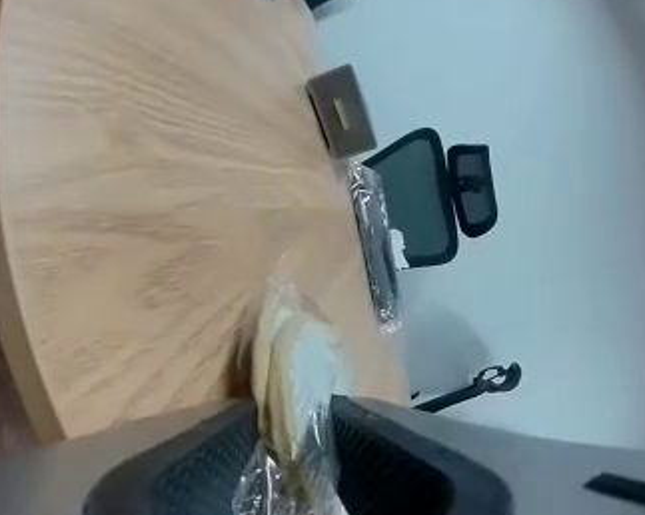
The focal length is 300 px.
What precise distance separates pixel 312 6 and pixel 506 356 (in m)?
2.15

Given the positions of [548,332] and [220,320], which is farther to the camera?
[548,332]

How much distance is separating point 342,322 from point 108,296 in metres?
0.24

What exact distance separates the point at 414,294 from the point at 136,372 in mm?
1646

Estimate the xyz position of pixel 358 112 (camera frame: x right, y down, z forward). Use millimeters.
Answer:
(51, -193, 382)

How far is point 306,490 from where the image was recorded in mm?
100

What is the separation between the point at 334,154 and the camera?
1.362ft

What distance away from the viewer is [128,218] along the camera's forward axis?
80 mm

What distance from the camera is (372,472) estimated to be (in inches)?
3.35

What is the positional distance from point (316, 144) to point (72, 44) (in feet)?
1.00

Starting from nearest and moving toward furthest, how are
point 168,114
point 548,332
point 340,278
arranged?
point 168,114
point 340,278
point 548,332

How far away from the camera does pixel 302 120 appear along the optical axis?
31.5cm

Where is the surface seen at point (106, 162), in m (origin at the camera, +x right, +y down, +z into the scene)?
(-0.064, -0.029, 0.075)

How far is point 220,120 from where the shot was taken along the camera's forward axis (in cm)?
14.7

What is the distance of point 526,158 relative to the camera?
1381 millimetres

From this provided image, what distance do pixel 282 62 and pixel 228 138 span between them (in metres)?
0.21

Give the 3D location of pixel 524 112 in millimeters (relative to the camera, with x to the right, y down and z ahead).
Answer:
(1051, -733, 1342)

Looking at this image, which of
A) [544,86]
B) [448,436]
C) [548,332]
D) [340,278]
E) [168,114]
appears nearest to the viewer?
[448,436]

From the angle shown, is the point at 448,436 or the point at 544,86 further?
the point at 544,86

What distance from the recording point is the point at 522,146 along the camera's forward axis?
54.16 inches

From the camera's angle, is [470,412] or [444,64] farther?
[470,412]

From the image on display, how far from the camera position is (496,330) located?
5.083 ft

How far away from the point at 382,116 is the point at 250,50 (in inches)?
57.81
